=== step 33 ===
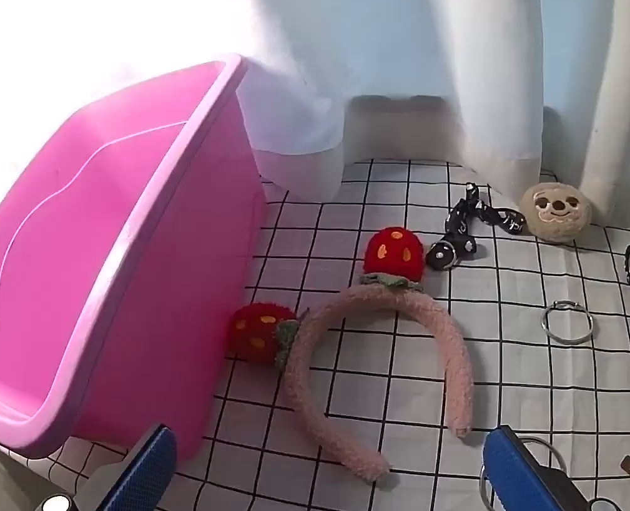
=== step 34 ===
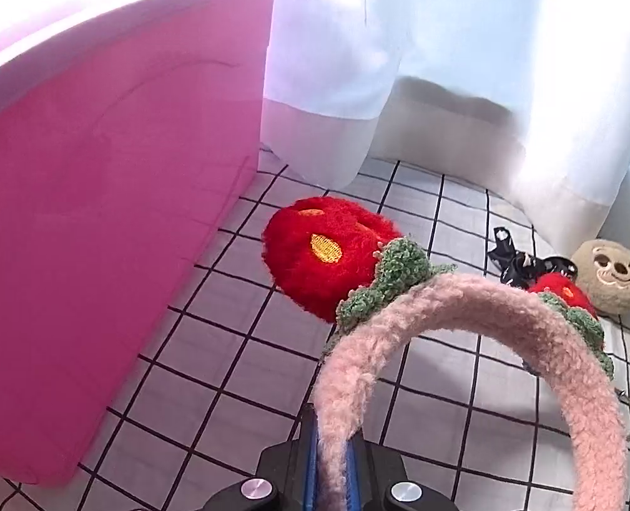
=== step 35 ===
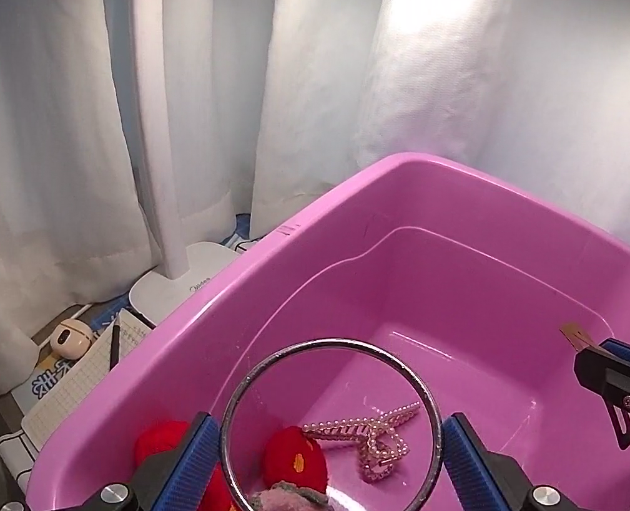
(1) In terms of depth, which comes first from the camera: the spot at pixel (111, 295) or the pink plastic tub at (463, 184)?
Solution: the pink plastic tub at (463, 184)
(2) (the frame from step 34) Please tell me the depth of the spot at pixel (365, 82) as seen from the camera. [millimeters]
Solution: roughly 272 millimetres
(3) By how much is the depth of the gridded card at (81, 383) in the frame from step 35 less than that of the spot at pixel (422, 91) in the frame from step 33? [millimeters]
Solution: 74 millimetres
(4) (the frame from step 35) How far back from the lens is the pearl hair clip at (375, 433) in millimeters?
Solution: roughly 267 millimetres
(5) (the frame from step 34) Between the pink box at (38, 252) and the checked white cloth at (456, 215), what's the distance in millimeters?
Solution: roughly 310 millimetres
